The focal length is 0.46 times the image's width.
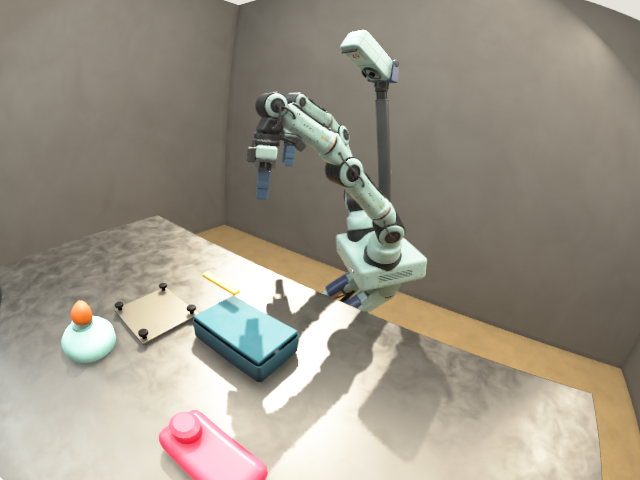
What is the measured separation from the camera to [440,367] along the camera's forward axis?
2.071 feet

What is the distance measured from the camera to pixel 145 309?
690 mm

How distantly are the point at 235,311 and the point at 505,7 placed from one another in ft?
7.87

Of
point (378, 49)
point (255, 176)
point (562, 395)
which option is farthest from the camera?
point (255, 176)

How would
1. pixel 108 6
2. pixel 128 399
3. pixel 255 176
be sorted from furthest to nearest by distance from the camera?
pixel 255 176, pixel 108 6, pixel 128 399

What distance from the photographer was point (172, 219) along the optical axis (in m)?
2.79

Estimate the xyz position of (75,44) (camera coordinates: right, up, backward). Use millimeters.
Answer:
(-1873, 1498, -1365)

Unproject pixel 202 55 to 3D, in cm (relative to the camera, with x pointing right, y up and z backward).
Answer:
(-117.1, 183.8, -240.6)

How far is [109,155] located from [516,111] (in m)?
3.13

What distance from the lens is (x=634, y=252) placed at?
1.25 metres

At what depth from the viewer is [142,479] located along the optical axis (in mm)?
303

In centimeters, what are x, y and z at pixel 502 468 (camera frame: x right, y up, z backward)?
(34.0, -42.5, -36.2)

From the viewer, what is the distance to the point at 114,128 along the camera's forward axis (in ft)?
6.44

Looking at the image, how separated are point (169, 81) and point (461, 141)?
2.54 metres

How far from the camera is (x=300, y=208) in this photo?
2.76 metres

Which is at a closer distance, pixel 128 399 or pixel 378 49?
pixel 128 399

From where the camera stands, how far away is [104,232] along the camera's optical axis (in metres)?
1.11

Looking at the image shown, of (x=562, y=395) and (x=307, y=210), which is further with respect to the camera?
(x=307, y=210)

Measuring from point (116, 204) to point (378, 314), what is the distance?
7.886 ft

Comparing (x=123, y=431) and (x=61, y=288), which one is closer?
(x=123, y=431)

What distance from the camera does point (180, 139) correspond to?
2580 millimetres

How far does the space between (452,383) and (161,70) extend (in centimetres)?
297.9

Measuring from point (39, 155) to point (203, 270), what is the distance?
194.6cm
